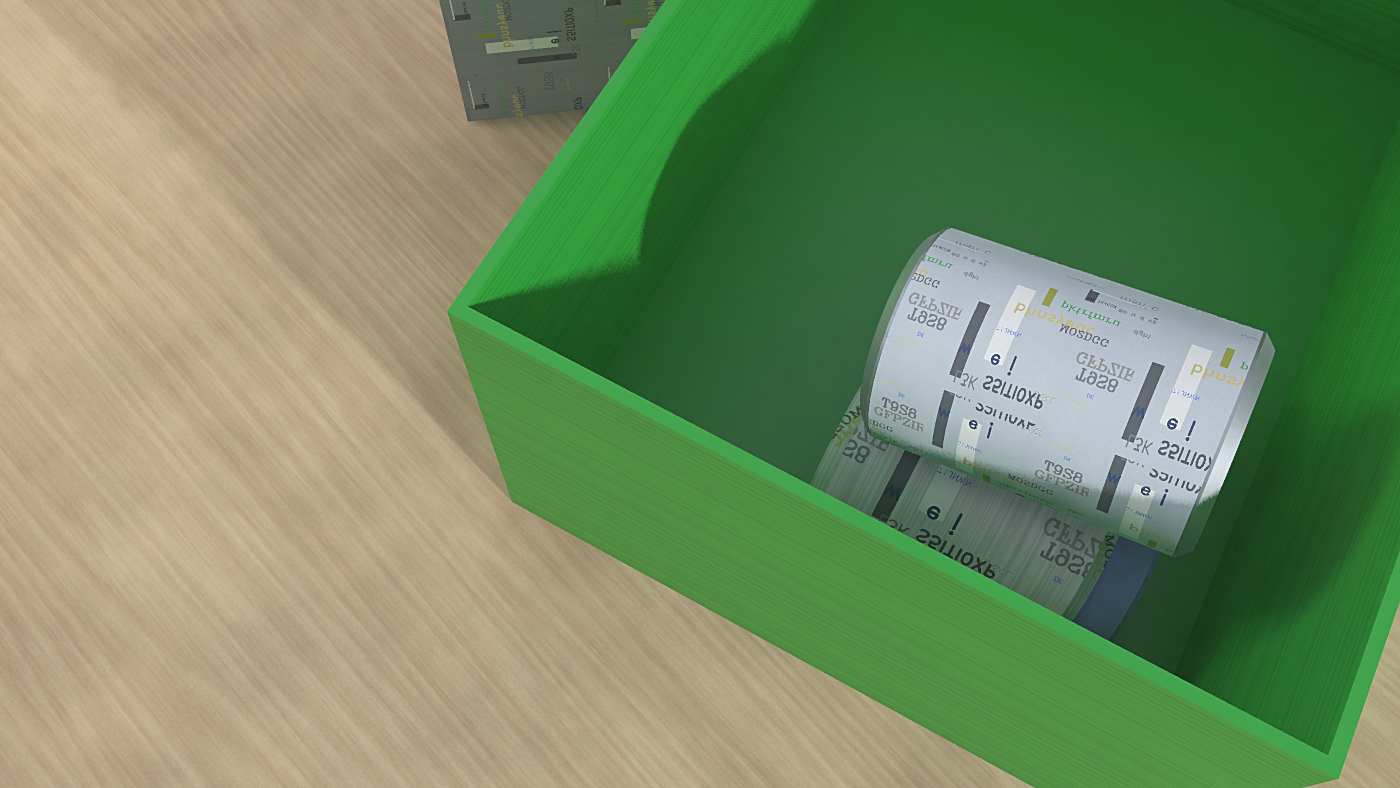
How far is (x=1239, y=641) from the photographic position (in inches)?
17.43

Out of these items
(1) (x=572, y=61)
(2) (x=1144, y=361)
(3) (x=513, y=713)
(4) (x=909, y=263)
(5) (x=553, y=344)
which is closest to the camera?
(2) (x=1144, y=361)

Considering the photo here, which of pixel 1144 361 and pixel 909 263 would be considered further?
pixel 909 263

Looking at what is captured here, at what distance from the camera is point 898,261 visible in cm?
56.8

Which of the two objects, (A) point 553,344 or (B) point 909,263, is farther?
(A) point 553,344

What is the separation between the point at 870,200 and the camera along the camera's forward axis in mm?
579

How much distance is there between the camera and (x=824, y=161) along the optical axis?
0.587 m

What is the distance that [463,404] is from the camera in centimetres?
54.0

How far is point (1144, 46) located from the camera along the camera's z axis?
0.615m

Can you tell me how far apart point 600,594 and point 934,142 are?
25.2 centimetres

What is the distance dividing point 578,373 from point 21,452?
0.292m

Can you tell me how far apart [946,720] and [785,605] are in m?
0.076

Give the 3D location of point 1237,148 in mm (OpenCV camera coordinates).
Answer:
(242, -111, 595)

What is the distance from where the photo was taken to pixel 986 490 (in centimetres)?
45.6

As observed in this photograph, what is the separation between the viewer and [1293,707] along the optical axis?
1.199 ft

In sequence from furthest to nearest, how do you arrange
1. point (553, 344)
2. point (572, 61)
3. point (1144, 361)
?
point (572, 61)
point (553, 344)
point (1144, 361)

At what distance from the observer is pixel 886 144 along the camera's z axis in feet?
1.938

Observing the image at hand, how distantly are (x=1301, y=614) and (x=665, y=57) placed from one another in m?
0.261

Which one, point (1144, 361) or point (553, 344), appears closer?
point (1144, 361)

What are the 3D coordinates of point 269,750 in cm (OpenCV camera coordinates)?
(-15.8, 13.1, 48.5)

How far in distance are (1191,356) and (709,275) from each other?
0.232 meters

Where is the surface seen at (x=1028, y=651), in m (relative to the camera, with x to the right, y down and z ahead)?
(0.090, 0.071, 0.362)

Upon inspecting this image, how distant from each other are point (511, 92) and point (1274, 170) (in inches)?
13.43
